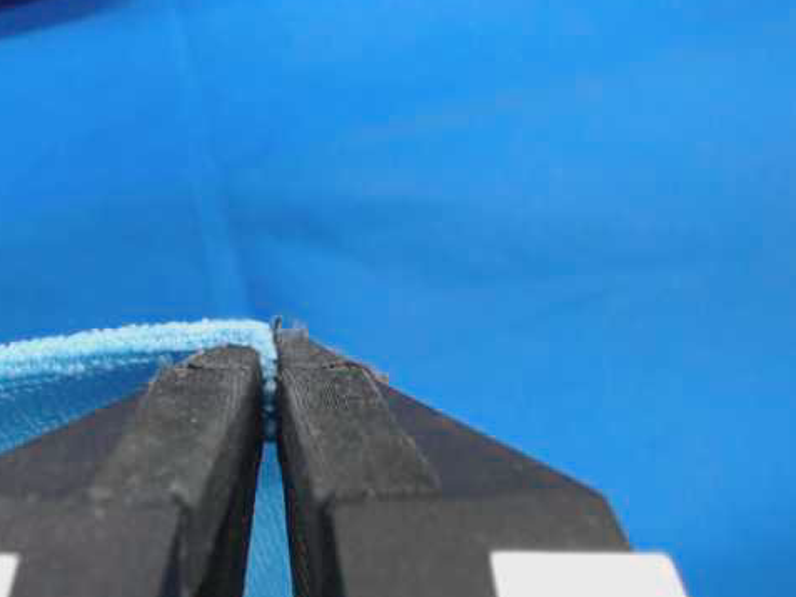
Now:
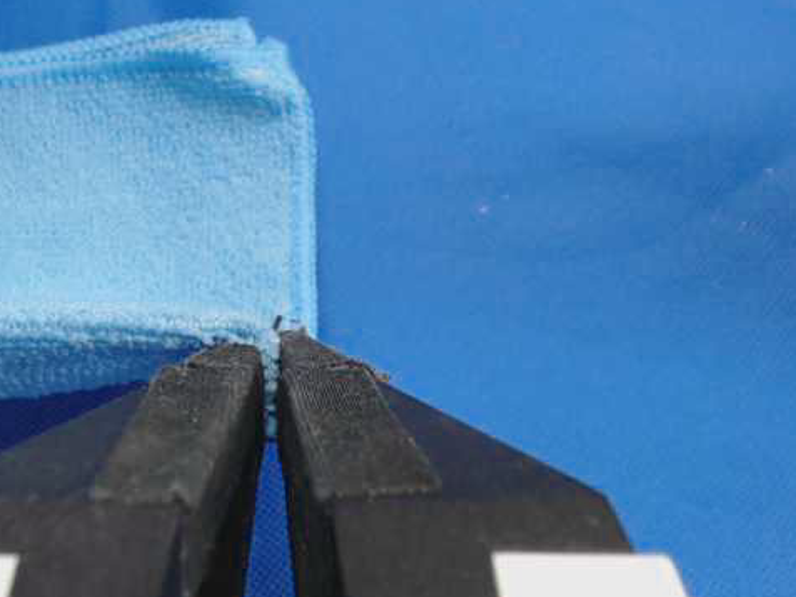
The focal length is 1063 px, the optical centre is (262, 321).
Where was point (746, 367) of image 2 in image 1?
out of view
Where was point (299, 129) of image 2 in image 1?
out of view
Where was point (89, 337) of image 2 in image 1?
moved
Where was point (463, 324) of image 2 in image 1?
out of view
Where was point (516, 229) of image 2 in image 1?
out of view
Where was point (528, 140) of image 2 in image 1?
hidden
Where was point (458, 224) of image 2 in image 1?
out of view
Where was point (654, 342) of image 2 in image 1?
out of view
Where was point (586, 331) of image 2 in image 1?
out of view
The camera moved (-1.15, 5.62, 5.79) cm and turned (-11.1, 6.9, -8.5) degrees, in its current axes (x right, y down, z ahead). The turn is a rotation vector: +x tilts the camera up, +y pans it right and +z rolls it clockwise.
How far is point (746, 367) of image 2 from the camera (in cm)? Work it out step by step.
In image 1: out of view, so can't triangulate
Depth by eye ≈ 21.2 cm
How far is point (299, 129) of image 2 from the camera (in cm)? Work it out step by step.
In image 1: out of view, so can't triangulate
Depth by eye ≈ 19.3 cm
